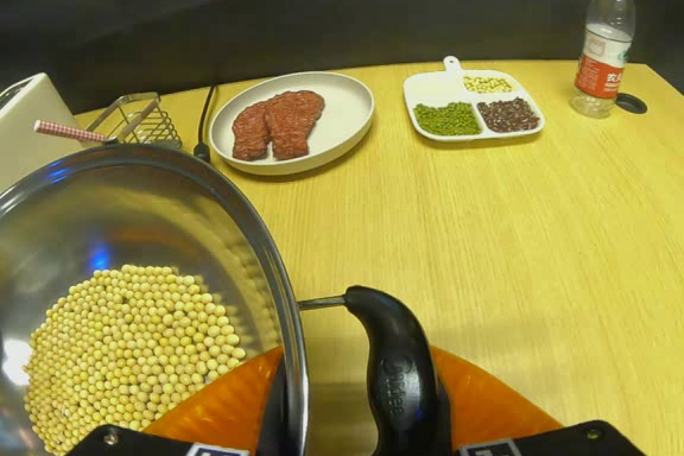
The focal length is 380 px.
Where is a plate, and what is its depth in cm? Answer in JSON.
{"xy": [344, 121], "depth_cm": 45.6}
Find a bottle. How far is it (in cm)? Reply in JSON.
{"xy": [608, 14], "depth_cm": 30.8}
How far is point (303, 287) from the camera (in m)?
0.304
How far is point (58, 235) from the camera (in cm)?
19.9
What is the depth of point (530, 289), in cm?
26.6
